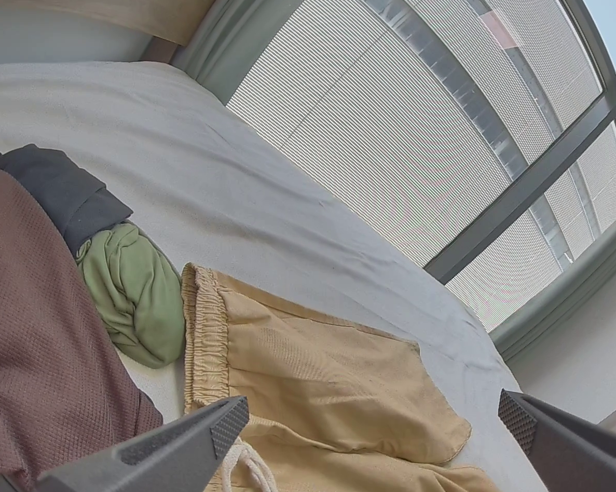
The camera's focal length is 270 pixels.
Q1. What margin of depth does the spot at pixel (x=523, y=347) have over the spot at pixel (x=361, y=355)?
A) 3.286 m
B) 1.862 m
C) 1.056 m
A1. C

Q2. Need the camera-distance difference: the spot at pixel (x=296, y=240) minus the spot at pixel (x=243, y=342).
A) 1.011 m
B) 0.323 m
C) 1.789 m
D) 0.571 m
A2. B

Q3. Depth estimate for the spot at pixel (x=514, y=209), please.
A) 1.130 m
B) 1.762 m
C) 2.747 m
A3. A

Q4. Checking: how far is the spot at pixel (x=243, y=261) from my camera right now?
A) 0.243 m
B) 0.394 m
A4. B

